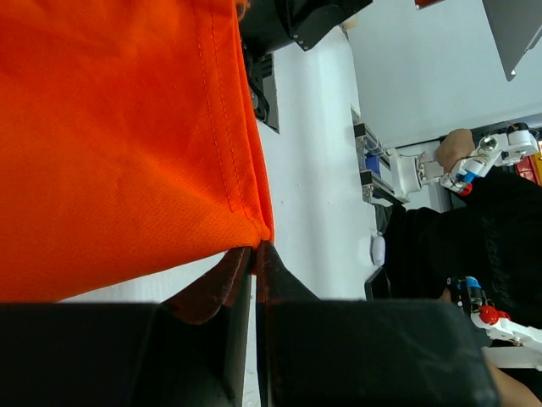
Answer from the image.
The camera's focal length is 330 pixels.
**Question:** How far from the camera would you say the spot at (40, 213) is?
**Answer:** Approximately 13.6 cm

**Question:** Checking: how far is the spot at (72, 103) from my camera right now?
**Answer:** Approximately 15.9 cm

**Question:** From the camera, how far is the spot at (270, 40)?
**Answer:** Approximately 36.3 cm

**Question:** Depth reading at the spot at (494, 55)?
**Answer:** Approximately 190.0 cm

**Question:** Give me the direct distance from the spot at (40, 108) to the spot at (494, 55).
**Answer:** Approximately 241.0 cm

**Question:** The spot at (408, 200) or the spot at (40, 108): which one is farther away from the camera?
**Answer:** The spot at (408, 200)

**Question:** Depth reading at the spot at (367, 271)?
**Answer:** Approximately 69.4 cm

